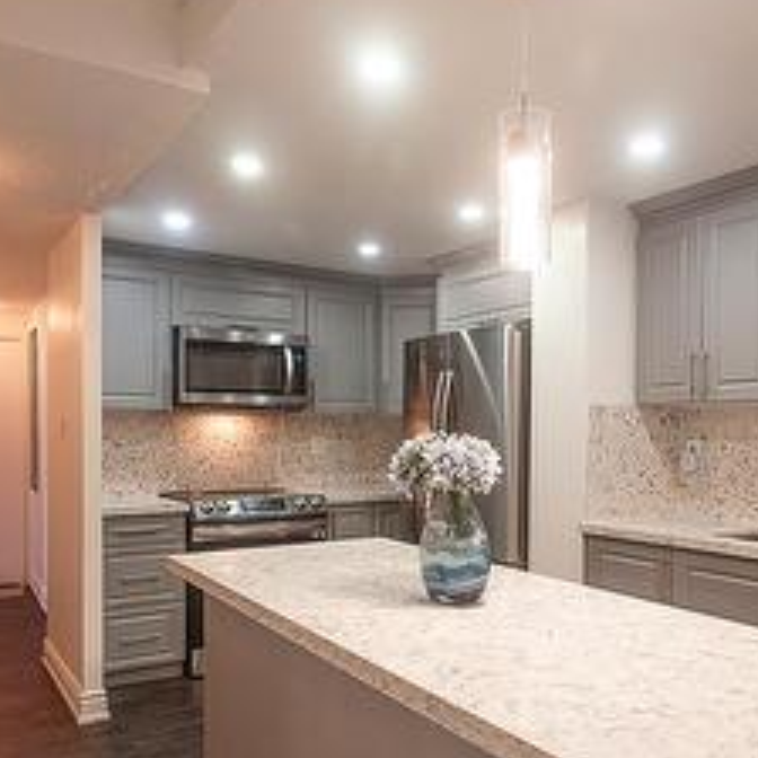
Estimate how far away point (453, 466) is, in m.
1.718
